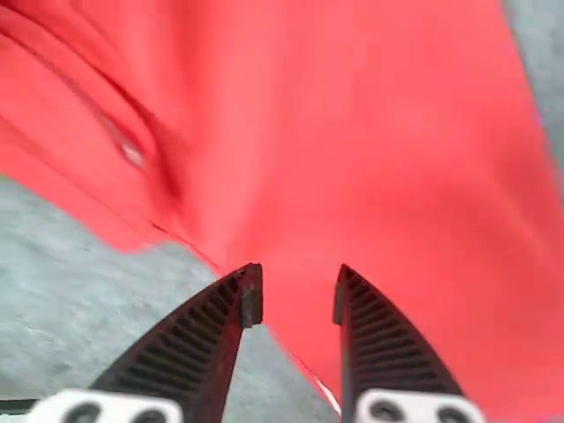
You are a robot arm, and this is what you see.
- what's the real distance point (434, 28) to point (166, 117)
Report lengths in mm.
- Looks like 108 millimetres.
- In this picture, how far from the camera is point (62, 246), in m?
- That's 0.193 metres.
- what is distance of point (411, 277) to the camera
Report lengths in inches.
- Maybe 7.7 inches.
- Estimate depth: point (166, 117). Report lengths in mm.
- 163 millimetres, roughly.
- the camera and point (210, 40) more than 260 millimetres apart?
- no
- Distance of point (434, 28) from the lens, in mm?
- 146 millimetres or so.
